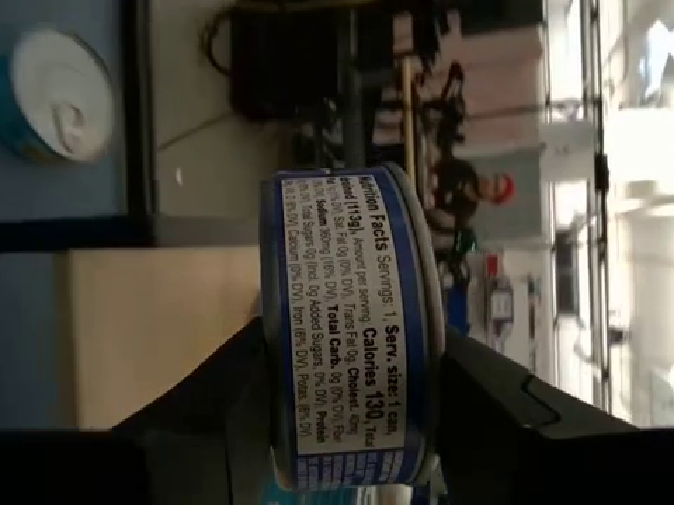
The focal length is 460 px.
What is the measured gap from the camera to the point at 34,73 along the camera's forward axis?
254mm

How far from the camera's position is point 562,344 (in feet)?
11.280

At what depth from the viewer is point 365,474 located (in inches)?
3.62

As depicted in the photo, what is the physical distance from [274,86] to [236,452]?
7.430 feet

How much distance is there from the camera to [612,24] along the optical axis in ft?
10.020

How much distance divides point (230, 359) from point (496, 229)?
3.312 metres

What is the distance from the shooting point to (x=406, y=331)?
87 millimetres

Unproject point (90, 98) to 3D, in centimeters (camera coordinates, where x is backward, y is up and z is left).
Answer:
(-29.5, 10.4, 16.7)

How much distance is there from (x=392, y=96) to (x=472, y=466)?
2719 millimetres

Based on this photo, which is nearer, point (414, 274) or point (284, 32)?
point (414, 274)

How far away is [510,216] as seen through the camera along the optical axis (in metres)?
3.192

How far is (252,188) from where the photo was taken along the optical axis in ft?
7.892

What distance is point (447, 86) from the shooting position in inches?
112.73

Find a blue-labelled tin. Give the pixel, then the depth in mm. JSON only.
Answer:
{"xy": [351, 326], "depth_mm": 85}

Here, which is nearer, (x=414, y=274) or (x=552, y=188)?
(x=414, y=274)

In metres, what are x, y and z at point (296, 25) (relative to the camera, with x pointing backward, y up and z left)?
(-2.099, 1.044, 0.187)

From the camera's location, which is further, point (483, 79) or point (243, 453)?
point (483, 79)

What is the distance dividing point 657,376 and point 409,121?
2.378 m
